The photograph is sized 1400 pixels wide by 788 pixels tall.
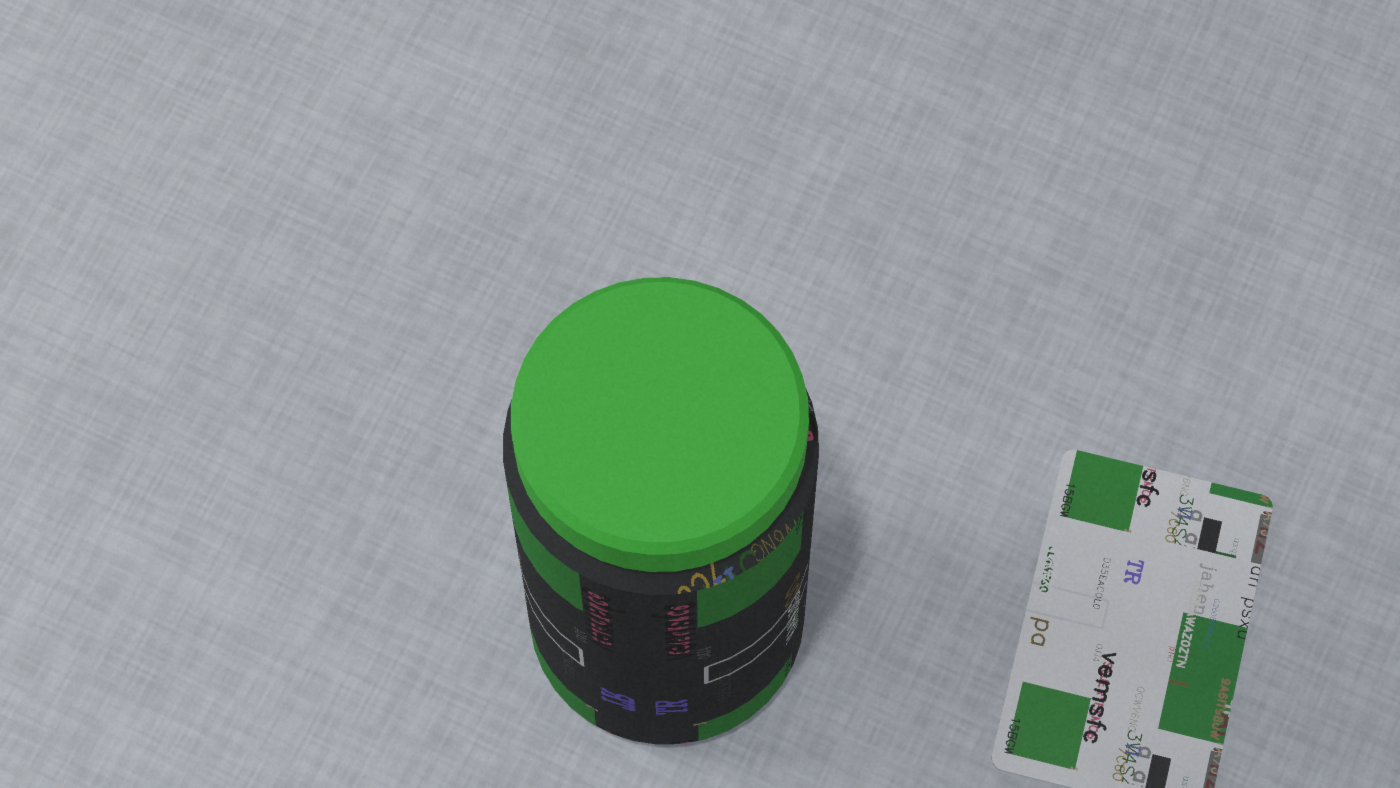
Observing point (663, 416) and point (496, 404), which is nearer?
point (663, 416)

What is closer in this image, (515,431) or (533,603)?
(515,431)

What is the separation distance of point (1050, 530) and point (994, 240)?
0.08 m

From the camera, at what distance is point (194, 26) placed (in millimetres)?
884

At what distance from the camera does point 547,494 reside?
68.4 cm

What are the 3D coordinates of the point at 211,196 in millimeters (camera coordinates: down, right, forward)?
(-51, -127, 865)

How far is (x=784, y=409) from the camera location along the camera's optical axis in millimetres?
691

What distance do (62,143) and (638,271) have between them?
0.511 ft

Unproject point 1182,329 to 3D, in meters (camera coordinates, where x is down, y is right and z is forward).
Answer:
(-0.017, 0.124, 0.851)

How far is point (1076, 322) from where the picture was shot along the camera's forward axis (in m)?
0.85

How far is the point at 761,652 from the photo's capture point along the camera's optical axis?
0.76 m

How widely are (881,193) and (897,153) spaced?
0.041 ft

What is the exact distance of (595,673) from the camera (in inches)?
30.03

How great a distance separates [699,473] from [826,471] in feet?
0.51

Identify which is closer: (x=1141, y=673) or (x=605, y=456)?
(x=605, y=456)

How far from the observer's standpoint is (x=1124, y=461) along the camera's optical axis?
83.6 cm

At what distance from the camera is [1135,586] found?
0.82 m
